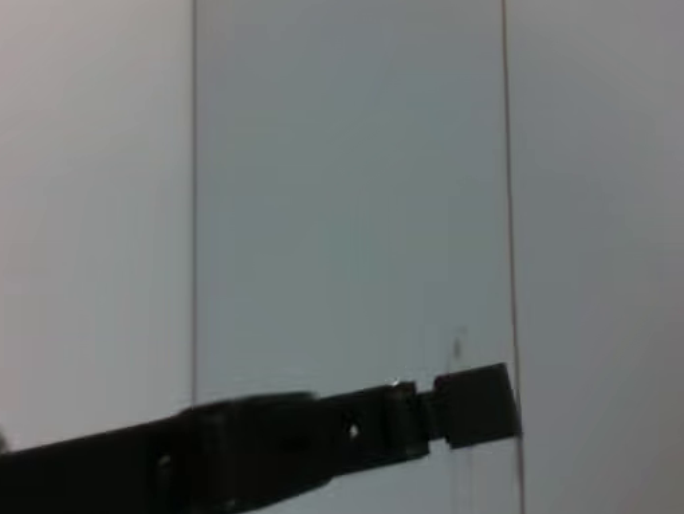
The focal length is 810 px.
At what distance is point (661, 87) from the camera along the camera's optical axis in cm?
50.4

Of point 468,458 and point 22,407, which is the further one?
point 22,407

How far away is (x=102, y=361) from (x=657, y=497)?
1.757ft

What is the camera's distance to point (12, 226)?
2.530 feet

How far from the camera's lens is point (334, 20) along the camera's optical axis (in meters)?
0.73

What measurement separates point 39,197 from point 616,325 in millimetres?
549

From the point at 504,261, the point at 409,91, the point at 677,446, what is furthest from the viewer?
the point at 409,91

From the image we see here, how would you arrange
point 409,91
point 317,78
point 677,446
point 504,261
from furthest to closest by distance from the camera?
point 317,78, point 409,91, point 504,261, point 677,446

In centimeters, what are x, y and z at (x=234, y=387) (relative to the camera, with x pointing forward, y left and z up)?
(80.5, 10.7, -12.9)

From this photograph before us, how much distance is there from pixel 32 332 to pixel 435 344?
0.40 meters

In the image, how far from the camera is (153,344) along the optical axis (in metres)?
0.84

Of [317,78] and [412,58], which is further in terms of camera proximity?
[317,78]

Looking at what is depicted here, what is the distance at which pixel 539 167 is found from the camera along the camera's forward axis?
1.845 ft

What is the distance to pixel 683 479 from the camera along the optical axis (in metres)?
0.47

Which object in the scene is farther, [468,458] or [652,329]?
[468,458]

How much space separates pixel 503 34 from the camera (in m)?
0.60

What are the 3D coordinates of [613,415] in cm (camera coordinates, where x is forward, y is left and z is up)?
(50.7, -16.8, -9.8)

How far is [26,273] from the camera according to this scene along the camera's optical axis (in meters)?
0.78

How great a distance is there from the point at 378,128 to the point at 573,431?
29.4cm

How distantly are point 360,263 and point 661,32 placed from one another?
0.955 ft

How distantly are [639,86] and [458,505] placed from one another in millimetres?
312

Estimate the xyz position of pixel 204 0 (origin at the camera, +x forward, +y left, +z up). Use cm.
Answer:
(90.7, 15.3, 28.5)

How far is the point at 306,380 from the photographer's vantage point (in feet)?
2.38
